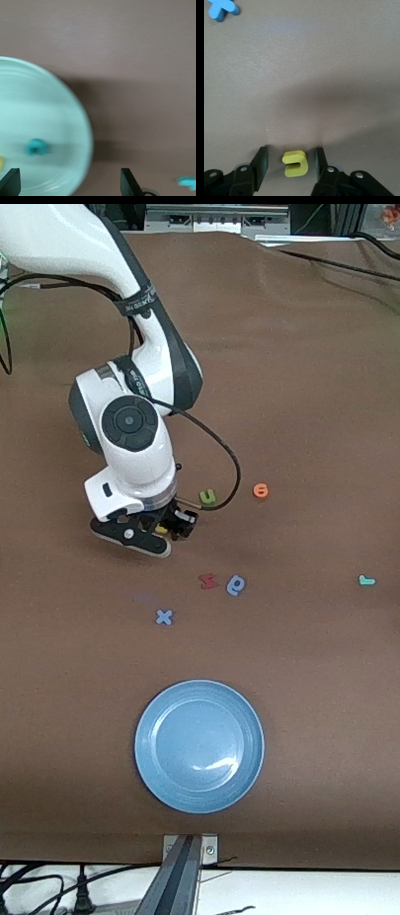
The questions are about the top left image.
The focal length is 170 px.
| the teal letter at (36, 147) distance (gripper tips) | 6.9 centimeters |
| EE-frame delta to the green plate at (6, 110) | 8.1 centimeters to the left, then 5.5 centimeters up, then 4.6 centimeters forward |
